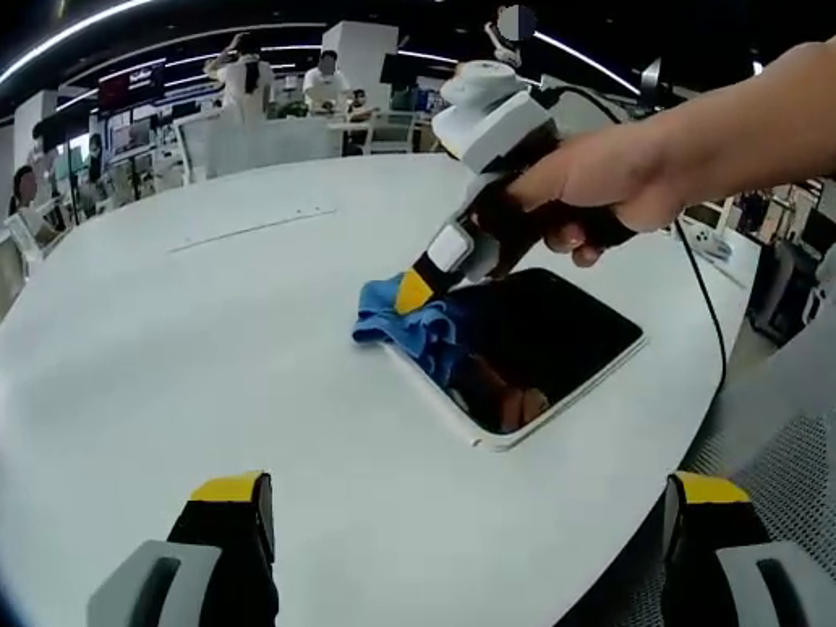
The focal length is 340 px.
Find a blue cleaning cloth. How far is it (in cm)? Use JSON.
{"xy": [426, 332], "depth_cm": 25.8}
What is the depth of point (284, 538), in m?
0.149
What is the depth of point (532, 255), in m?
0.488
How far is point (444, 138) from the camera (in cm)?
21.0
